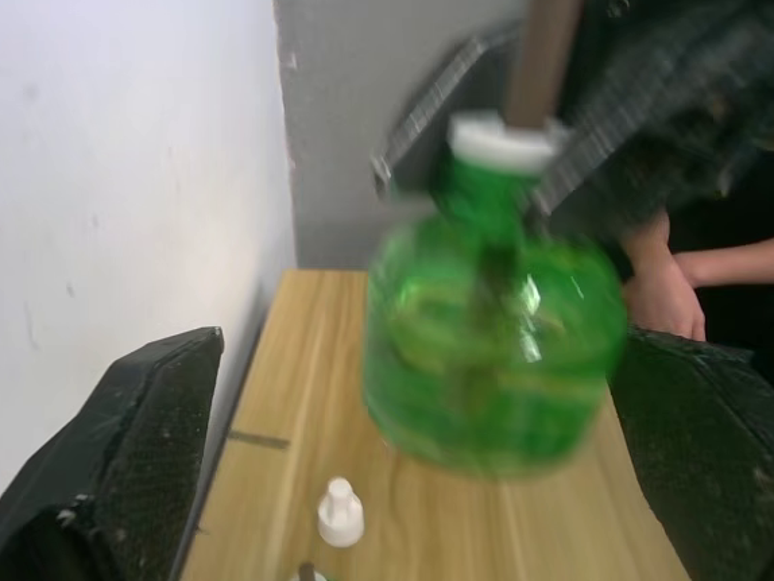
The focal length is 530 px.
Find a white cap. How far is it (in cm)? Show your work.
Location: (339, 512)
Opposite edges: (341, 477), (341, 546)
Size in pixels = 546 - 477 = 69 px
Actual size: about 3.8 cm
Distance = focal length * actual size / size in pixels = 530 * 3.8 / 69 = 29.2 cm
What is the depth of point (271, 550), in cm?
30.5
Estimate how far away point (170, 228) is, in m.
0.338
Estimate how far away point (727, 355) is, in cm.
7.7
